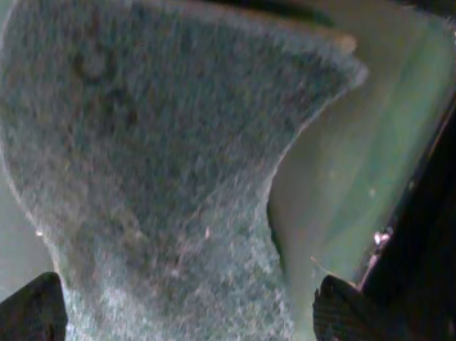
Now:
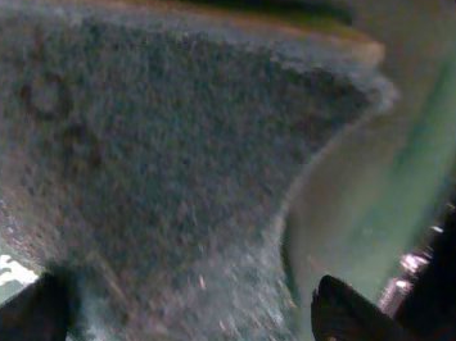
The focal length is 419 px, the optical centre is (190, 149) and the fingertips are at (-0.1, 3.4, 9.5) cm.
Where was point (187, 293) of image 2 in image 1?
[196, 242]
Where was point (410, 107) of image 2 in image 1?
[381, 95]
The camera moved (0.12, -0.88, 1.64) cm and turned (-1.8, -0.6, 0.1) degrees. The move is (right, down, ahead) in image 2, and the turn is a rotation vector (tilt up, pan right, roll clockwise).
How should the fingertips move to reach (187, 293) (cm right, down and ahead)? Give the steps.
In image 1: (196, 242)
Lens distortion: small
With the camera's turn undone = (196, 242) rotated by (1.8, 0.6, -0.1) degrees = (200, 228)
Shift in y = 228 - 293 = -65 px
Pixels from centre = 228 - 149 = 79 px
Depth = (focal length · move down - pixels from centre · move ahead) / shift = (419 · (-0.88) - 79 · 1.64) / (-65) = (-368.72 - 129.56) / (-65) = -498.28 / (-65) = 7.7 cm
Right of the camera = (x - centre x) · depth / focal length = (187 - 190) · 7.7 / 419 = -0.1 cm
Down from the camera = (y - centre y) · depth / focal length = (293 - 149) · 7.7 / 419 = 2.6 cm
Offset = (right, down, depth) - fingertips = (-0.1, 2.6, 7.7) - (-0.1, 3.4, 9.5) = (0.0, -0.8, -1.8) cm
If I closed now, would that point be between the fingertips? maybe
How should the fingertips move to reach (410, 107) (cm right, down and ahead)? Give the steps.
In image 1: (381, 95)
Lens distortion: small
With the camera's turn undone = (381, 95) rotated by (1.8, 0.6, -0.1) degrees = (387, 81)
Shift in y = 81 - 107 = -26 px
Pixels from centre = 81 - 149 = -68 px
Depth = (focal length · move down - pixels from centre · move ahead) / shift = (419 · (-0.88) - (-68) · 1.64) / (-26) = (-368.72 - (-111.52)) / (-26) = -257.2 / (-26) = 9.9 cm
Right of the camera = (x - centre x) · depth / focal length = (410 - 190) · 9.9 / 419 = 5.2 cm
Down from the camera = (y - centre y) · depth / focal length = (107 - 149) · 9.9 / 419 = -1.0 cm
Offset = (right, down, depth) - fingertips = (5.2, -1.0, 9.9) - (-0.1, 3.4, 9.5) = (5.3, -4.4, 0.4) cm
If I closed now, would that point be between the fingertips? no
